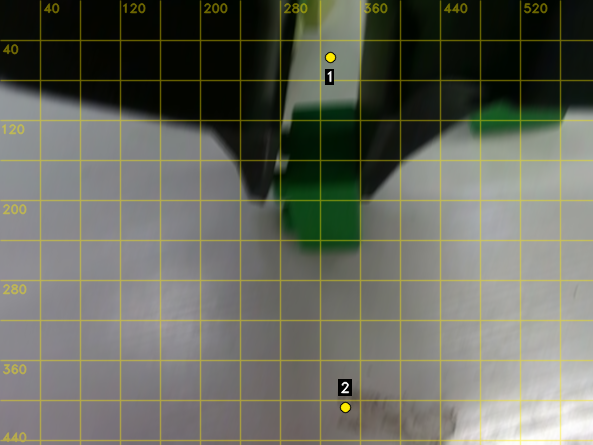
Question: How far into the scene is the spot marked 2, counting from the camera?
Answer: Around 12.0 cm.

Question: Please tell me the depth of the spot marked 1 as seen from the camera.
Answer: Around 20.1 cm.

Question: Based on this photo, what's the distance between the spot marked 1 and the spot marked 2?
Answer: Around 14.4 cm.

